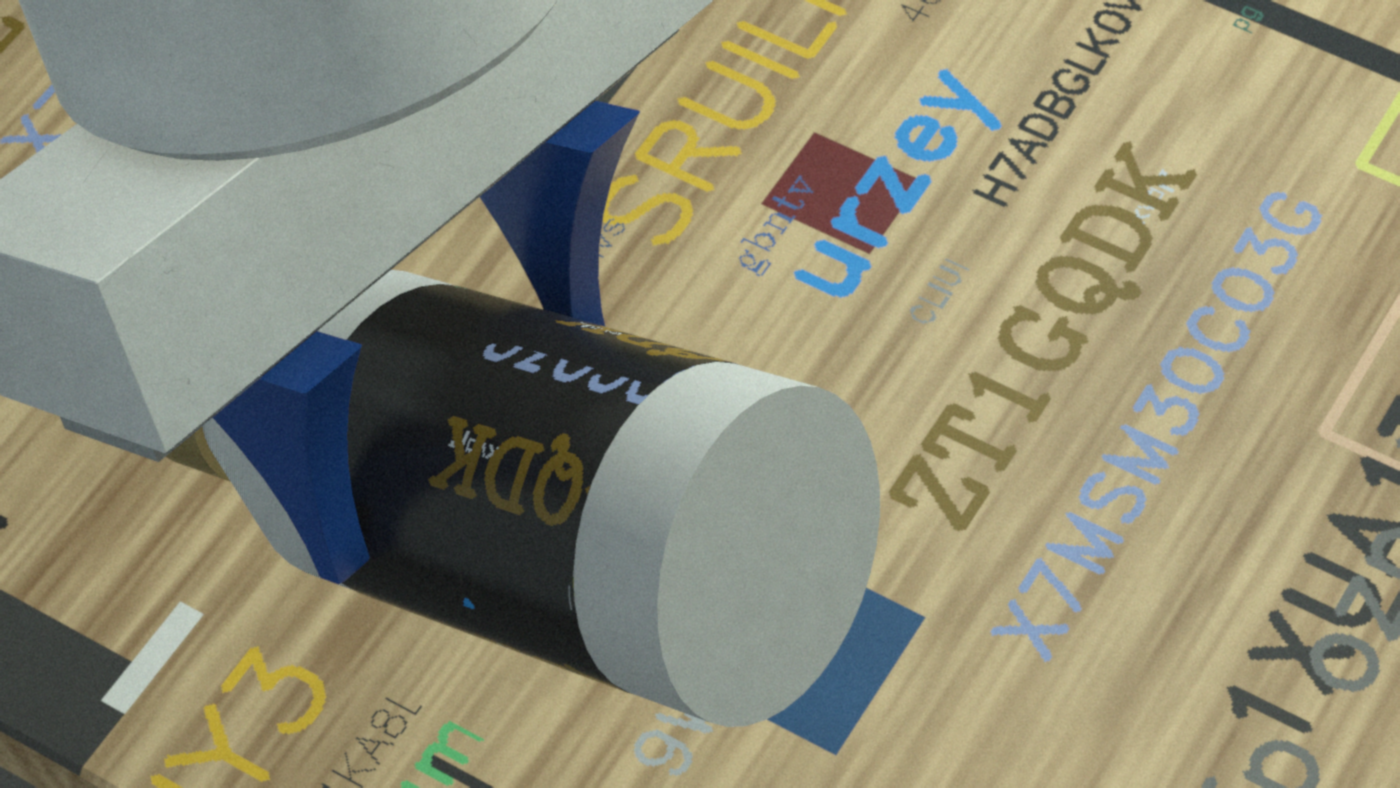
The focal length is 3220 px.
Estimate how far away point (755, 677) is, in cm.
44.5
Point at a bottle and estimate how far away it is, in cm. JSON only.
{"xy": [593, 498], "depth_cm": 43.2}
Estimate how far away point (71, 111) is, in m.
0.420
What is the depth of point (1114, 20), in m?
0.984
